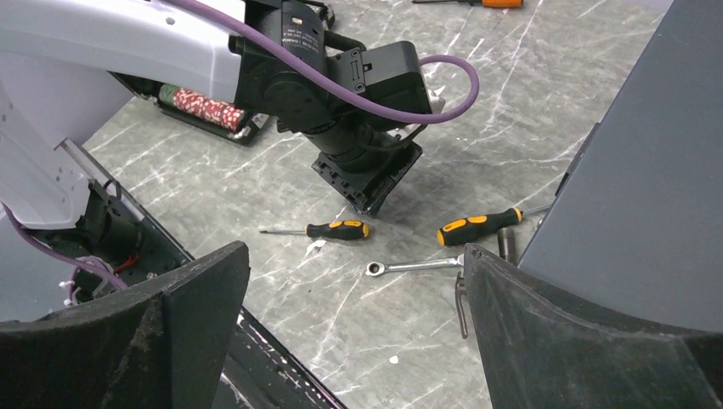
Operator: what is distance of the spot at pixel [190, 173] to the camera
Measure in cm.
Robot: 59.9
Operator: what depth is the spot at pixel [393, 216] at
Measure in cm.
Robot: 49.7
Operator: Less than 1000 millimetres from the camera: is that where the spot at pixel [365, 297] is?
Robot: yes
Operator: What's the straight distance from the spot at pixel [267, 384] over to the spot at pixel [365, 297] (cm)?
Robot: 15.4
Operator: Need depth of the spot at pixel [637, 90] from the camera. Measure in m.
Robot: 0.158
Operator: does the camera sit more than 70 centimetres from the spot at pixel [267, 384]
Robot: no
